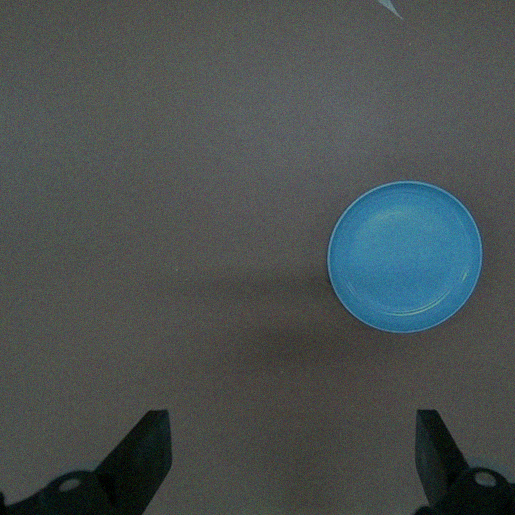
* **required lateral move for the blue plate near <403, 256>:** Right.
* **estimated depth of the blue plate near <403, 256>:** 54.6 cm.
